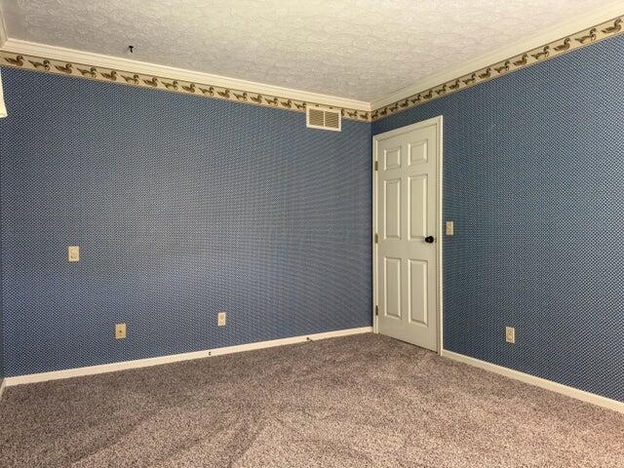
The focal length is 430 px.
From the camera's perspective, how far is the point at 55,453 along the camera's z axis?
6.78ft

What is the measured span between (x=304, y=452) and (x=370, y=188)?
121 inches

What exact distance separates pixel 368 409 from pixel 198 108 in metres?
2.76

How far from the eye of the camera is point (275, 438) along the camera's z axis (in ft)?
7.27

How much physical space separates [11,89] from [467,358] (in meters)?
3.99

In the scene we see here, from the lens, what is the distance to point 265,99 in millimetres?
4051

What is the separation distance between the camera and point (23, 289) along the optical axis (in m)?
3.08

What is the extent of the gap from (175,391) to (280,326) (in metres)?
1.37

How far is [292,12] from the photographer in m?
2.61

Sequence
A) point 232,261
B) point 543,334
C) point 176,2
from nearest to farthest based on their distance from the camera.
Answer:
point 176,2
point 543,334
point 232,261

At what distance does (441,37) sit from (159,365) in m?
3.27

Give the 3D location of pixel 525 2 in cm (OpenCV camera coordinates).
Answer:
(126, -137, 254)

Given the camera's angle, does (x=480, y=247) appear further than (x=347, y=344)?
No

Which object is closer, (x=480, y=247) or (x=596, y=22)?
(x=596, y=22)

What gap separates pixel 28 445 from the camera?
2.15 meters

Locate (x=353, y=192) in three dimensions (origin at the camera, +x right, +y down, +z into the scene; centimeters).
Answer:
(44, -44, 455)

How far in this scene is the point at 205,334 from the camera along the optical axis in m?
3.74

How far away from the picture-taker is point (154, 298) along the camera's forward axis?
353cm

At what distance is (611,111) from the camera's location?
102 inches

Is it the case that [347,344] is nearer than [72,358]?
No

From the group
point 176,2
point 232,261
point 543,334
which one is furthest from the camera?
point 232,261

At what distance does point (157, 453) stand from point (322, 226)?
8.85ft

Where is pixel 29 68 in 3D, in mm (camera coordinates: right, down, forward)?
(-2030, -1189, 3088)
